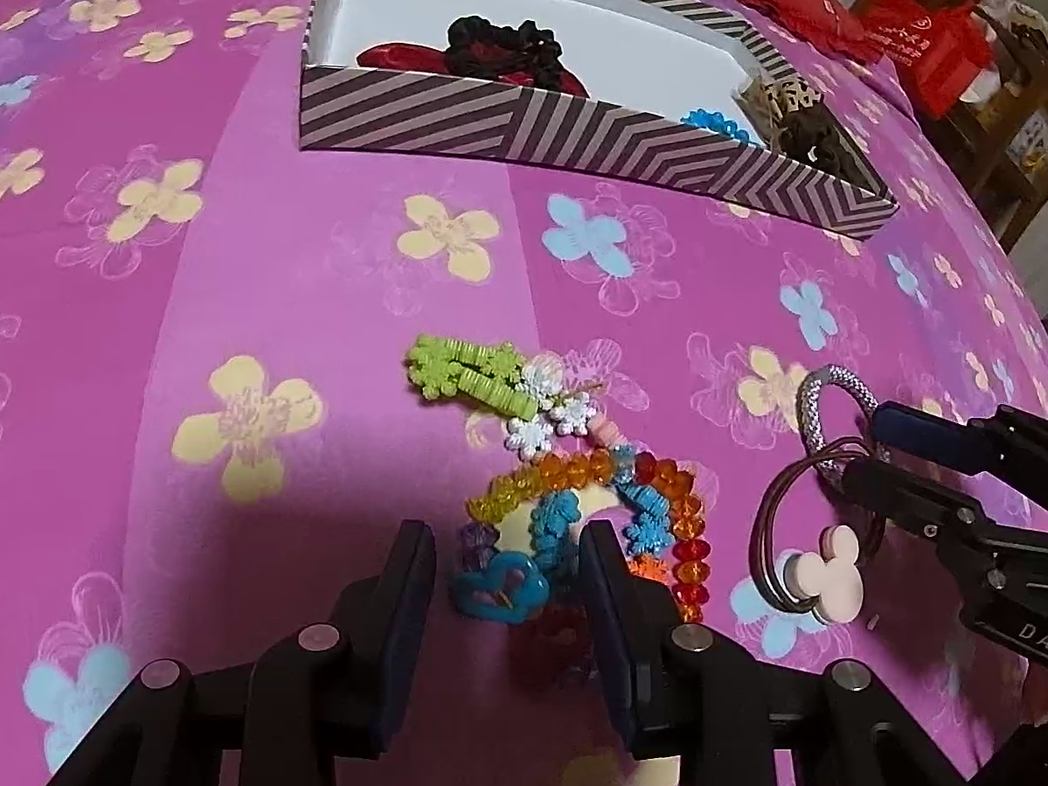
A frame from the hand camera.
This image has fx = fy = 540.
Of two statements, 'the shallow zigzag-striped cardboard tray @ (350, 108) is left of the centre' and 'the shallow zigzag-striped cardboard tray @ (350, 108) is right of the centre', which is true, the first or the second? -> the first
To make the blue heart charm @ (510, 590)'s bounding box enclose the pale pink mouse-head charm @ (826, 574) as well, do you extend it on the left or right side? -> right
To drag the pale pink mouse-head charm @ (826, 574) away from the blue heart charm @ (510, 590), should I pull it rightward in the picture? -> yes
